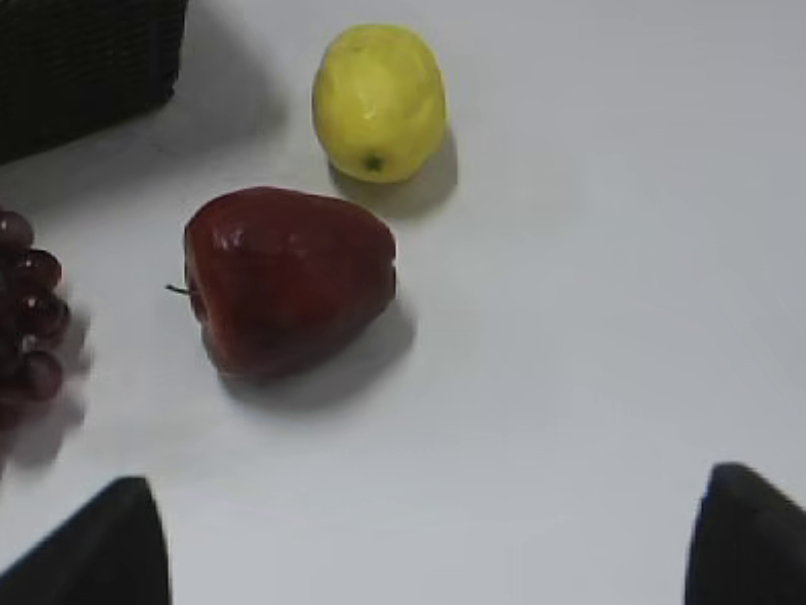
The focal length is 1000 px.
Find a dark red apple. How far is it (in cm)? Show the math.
Location: (288, 281)
Opposite edges: (187, 288), (396, 279)
Apparent span = sqrt((396 - 187)^2 + (288 - 279)^2) = 209 px
Real span ≈ 7.9 cm
Distance = focal length * real span / apparent span = 1000 * 7.9 / 209 = 37.8 cm
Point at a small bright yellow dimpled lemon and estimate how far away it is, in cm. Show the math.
Location: (382, 101)
Opposite edges: (381, 25), (381, 183)
Apparent span = 183 - 25 = 158 px
Real span ≈ 7.0 cm
Distance = focal length * real span / apparent span = 1000 * 7.0 / 158 = 44.3 cm
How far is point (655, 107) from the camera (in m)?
0.521
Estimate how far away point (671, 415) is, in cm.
40.9
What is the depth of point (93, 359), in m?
0.404
